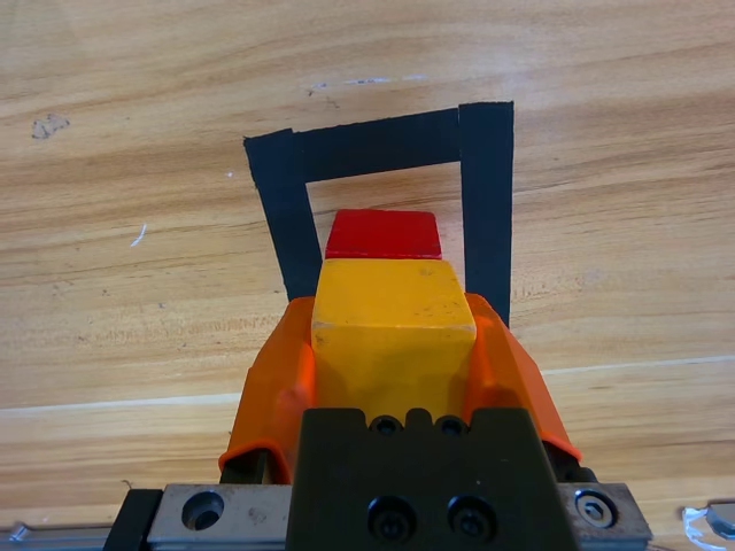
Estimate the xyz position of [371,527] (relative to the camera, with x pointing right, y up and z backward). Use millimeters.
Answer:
(1, -36, -66)

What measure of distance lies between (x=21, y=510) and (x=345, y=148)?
13.51 inches

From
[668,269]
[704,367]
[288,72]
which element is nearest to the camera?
[288,72]

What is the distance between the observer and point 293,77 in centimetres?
16.3

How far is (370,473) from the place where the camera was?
7.1cm

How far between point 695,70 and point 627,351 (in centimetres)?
12.5

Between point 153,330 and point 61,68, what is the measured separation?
0.120 m

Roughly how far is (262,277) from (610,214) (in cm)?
15.2

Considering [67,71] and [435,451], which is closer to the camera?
[435,451]

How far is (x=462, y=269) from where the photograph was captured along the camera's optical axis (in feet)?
0.654

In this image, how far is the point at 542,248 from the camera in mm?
192

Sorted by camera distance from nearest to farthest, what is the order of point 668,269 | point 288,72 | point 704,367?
point 288,72 → point 668,269 → point 704,367

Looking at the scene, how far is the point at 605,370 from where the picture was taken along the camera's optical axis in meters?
0.224

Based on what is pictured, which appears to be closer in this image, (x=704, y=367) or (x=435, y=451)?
(x=435, y=451)

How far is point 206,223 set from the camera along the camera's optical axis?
0.638 feet

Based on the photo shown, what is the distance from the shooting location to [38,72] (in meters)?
0.167

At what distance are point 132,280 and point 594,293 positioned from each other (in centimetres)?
21.4

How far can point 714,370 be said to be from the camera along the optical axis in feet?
0.722

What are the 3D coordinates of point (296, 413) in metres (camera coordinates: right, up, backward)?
(-0.016, -0.029, -0.100)

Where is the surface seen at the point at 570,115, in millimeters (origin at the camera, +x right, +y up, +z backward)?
(75, 63, -165)

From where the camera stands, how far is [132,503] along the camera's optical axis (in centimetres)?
7.8

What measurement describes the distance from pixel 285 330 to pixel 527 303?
0.127 metres
